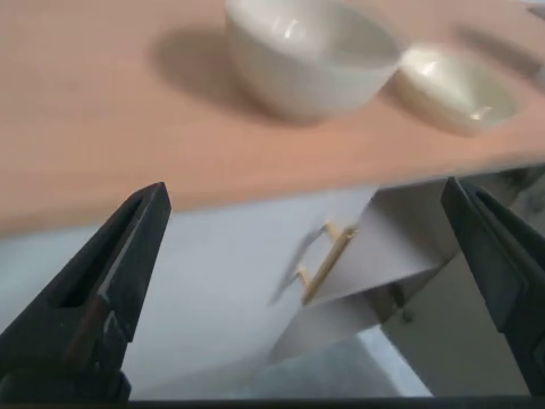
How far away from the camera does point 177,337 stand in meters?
0.423

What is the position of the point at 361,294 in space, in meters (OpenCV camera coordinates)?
(0.226, 0.229, 0.927)

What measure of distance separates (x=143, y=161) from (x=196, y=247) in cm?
8.4

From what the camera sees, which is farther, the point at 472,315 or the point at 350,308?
the point at 350,308

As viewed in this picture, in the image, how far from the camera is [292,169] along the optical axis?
0.241 metres

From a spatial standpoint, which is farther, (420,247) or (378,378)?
(378,378)

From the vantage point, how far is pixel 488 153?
0.330 metres

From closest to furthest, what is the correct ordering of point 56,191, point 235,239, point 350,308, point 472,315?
1. point 56,191
2. point 235,239
3. point 472,315
4. point 350,308

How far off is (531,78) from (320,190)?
490 mm

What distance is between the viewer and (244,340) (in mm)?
539

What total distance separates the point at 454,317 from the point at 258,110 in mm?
637

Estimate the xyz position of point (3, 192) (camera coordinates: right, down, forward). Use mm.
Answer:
(-125, -6, 173)

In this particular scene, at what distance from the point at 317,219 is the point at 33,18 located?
28.1 centimetres

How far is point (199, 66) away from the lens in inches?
12.09

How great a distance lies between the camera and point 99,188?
19.0 cm

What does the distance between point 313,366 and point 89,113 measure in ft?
2.936

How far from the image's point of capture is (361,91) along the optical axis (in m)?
0.236

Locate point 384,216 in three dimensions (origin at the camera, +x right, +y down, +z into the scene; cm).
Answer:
(23.3, 2.5, 76.2)

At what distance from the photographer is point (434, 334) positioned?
0.763 meters

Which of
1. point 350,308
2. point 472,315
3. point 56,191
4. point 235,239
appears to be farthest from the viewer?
point 350,308

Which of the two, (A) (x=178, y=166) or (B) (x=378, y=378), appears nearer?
(A) (x=178, y=166)

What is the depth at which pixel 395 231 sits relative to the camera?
2.428 ft

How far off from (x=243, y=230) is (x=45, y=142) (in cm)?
13.8
